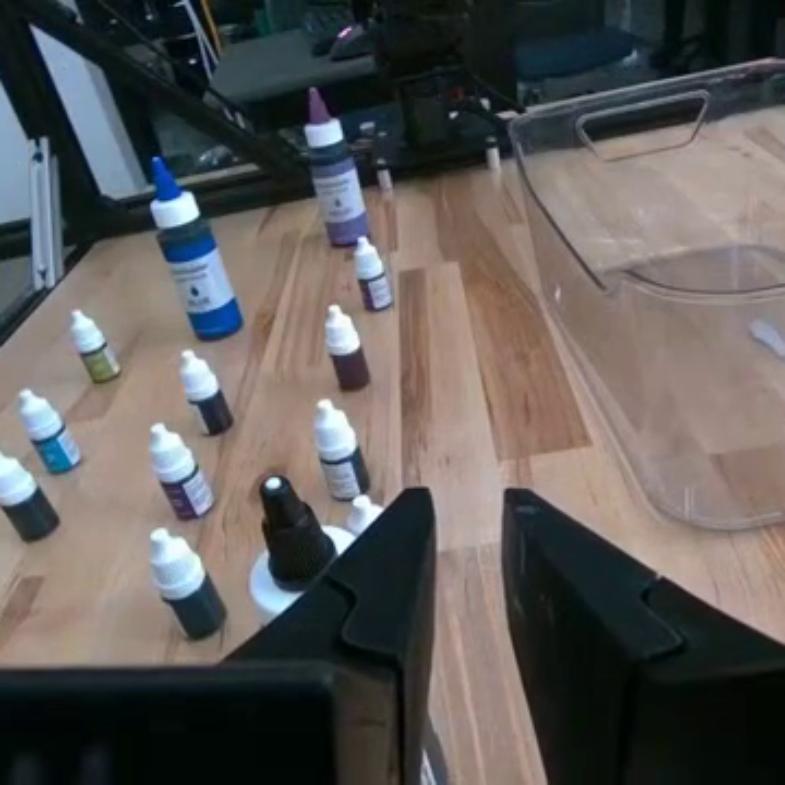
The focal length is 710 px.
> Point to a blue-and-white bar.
There isn't a blue-and-white bar in this view.
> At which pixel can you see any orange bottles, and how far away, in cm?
I don't see the orange bottles anywhere in the frame.
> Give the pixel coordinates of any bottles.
199,393
